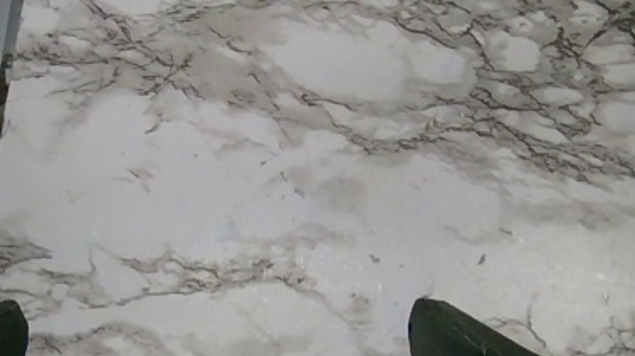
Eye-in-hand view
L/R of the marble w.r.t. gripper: right
